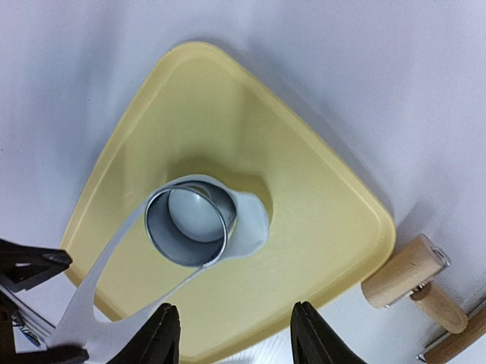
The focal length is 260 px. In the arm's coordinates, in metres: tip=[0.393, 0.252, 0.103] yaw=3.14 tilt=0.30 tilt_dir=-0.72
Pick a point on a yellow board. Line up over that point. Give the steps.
Yellow board: at (201, 117)
Going straight down, the gripper lands at: (272, 215)
Gap right in the picture ~ -0.052 m
Gap up in the picture ~ 0.071 m
Picture right, in the arm's axes = (cos(yaw), sin(yaw)) = (cos(3.14), sin(3.14)) = (-1.000, 0.002)
Picture up, in the arm's axes = (-sin(yaw), cos(yaw)) = (-0.002, -1.000)
Move = gap right * picture right + gap up * picture up = -0.052 * (-1.000, 0.002) + 0.071 * (-0.002, -1.000) = (0.052, -0.071) m
Target = tip + move = (0.393, 0.252) + (0.052, -0.071) = (0.445, 0.181) m
Length of the move = sqrt(0.052**2 + (-0.071)**2) = 0.088 m
Lined up to begin with (within 0.02 m)? 0.088 >= 0.02, so no
